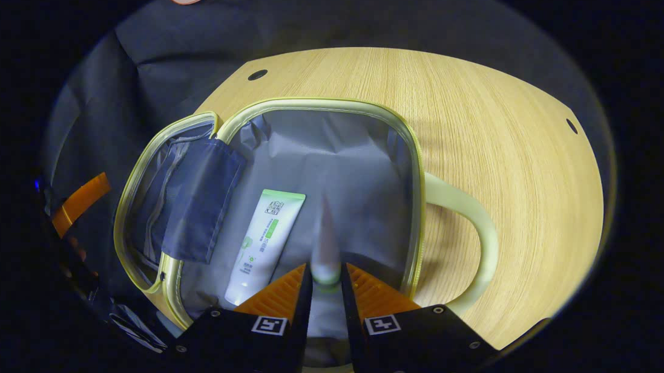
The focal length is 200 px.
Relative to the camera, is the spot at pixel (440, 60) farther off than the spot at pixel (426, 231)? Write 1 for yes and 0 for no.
1
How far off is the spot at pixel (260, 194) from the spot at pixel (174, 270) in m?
About 0.151 m
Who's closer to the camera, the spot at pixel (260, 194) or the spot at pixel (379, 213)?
The spot at pixel (379, 213)
